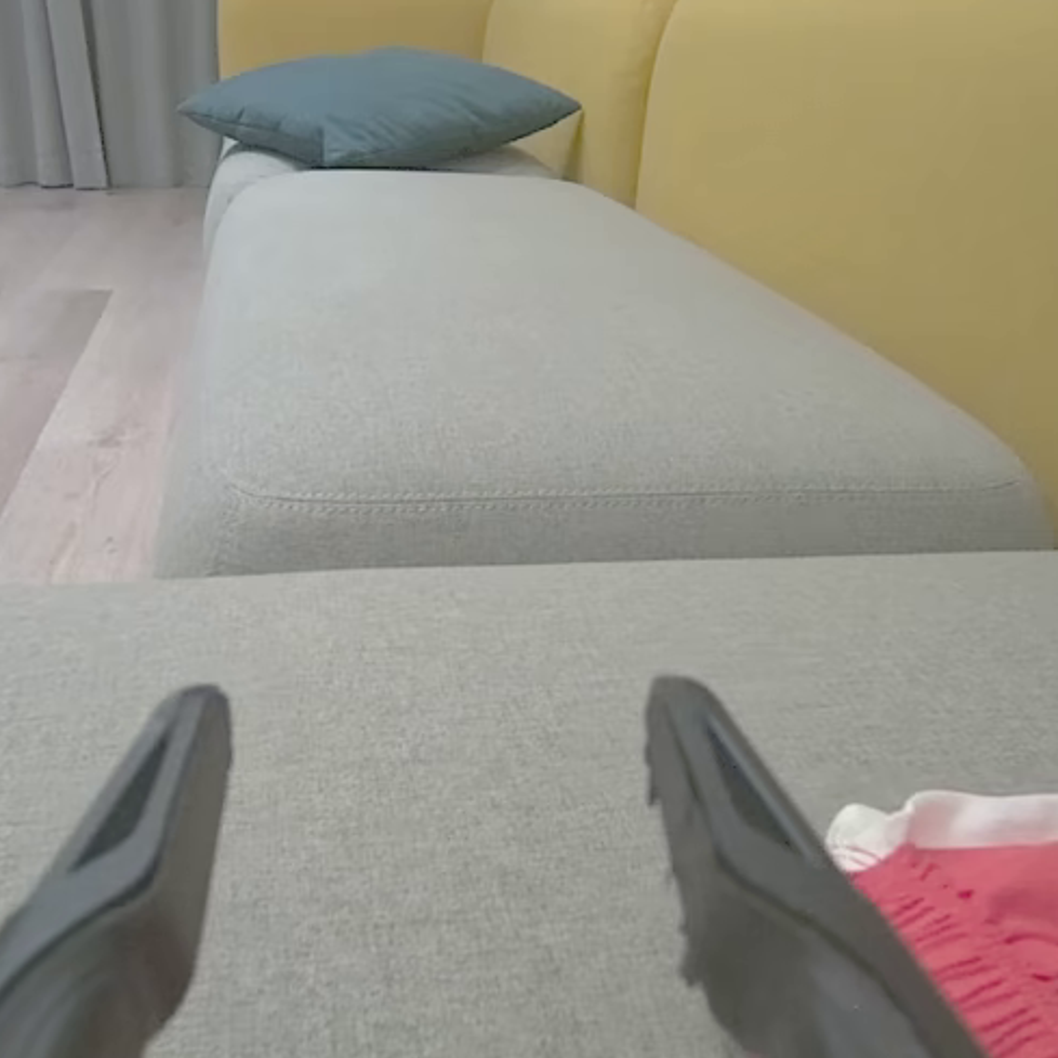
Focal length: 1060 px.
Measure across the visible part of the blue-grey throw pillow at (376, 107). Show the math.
Actual size ≈ 66.4 cm
Opposite edges: (180, 105), (583, 111)
Apparent size = √((583 - 180)² + (111 - 105)²) = 403 px
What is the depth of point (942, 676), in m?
0.359
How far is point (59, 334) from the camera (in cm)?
197.7
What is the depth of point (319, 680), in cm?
35.3
